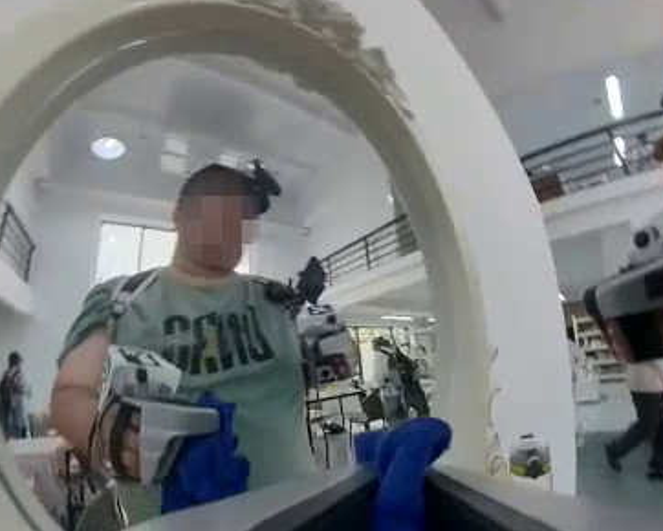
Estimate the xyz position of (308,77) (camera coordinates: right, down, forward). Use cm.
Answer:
(-3.8, -24.7, 35.1)

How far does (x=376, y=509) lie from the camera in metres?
0.071

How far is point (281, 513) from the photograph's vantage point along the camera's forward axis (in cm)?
5.7

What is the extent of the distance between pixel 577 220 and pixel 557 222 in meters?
0.264

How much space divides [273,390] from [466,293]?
0.413 meters

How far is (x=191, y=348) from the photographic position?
0.493 meters

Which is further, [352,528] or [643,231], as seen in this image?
[643,231]

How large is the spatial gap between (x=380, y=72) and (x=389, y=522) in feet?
1.477

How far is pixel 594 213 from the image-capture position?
2542mm

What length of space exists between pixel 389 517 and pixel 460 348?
1.003ft

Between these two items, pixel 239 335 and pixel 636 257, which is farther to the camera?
pixel 239 335

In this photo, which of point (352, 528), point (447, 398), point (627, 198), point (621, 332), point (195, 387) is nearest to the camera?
point (352, 528)

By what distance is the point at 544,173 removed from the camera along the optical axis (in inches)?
130.14

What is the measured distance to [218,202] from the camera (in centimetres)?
62.1

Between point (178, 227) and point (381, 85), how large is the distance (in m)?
0.514

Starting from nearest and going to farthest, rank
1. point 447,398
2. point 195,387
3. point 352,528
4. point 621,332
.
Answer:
point 352,528, point 621,332, point 447,398, point 195,387

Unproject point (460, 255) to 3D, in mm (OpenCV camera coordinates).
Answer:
(177, -19, 359)

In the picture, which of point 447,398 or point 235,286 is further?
point 235,286

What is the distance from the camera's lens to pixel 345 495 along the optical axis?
67 millimetres

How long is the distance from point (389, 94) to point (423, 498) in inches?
16.91

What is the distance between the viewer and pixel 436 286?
0.380 metres

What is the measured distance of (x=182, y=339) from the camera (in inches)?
19.49

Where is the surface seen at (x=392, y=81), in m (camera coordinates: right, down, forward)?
(0.073, -0.260, 0.360)
